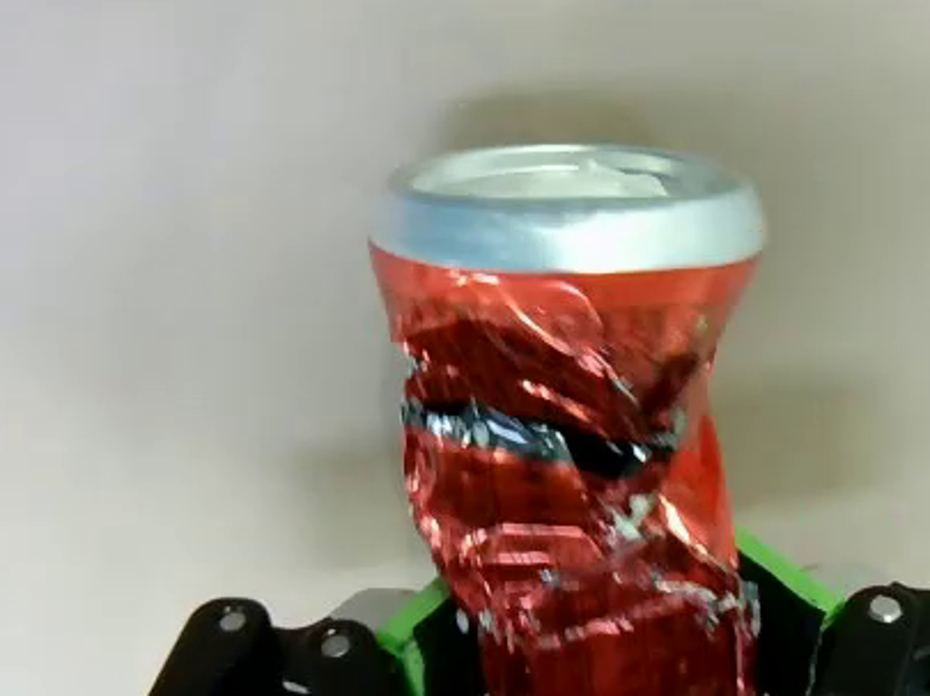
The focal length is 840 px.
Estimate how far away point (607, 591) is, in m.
0.109
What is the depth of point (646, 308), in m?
0.104
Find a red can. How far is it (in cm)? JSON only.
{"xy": [561, 281], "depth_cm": 9.9}
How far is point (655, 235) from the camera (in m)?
0.102
